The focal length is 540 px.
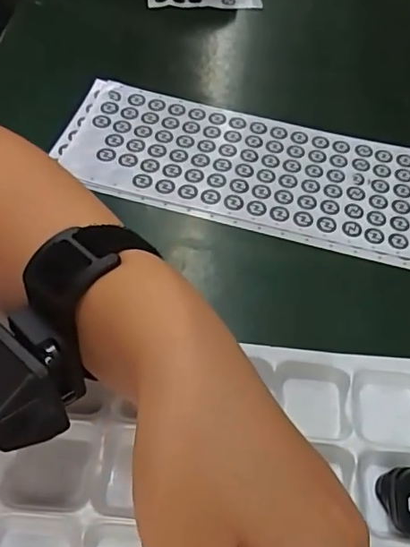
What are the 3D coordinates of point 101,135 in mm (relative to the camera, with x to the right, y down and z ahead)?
(-77, -105, 419)

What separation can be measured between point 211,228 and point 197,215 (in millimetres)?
14

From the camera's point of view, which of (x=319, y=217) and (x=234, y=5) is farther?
(x=234, y=5)

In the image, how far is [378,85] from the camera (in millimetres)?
460

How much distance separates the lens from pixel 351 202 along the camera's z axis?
1.257 feet

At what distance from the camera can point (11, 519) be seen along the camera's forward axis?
251mm

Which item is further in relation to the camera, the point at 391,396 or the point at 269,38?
the point at 269,38

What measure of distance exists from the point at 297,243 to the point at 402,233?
2.92 inches

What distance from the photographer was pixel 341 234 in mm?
368

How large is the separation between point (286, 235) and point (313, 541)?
0.777 feet

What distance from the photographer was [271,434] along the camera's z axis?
179mm

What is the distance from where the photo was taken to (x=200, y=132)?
0.421 m

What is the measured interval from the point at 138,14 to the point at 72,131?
203 mm

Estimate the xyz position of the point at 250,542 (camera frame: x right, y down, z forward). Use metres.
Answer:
(0.014, 0.078, 0.157)

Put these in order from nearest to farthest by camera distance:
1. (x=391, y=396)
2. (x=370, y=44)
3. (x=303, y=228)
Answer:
(x=391, y=396)
(x=303, y=228)
(x=370, y=44)

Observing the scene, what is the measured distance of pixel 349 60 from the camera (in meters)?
0.483

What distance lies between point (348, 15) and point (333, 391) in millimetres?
401

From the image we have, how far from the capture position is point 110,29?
1.901 ft

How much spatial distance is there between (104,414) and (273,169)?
0.218m

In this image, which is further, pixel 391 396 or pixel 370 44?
pixel 370 44

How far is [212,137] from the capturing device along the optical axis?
419mm

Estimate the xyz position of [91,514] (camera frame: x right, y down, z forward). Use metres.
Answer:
(-0.051, 0.111, 0.253)

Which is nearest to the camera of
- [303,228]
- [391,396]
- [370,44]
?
[391,396]
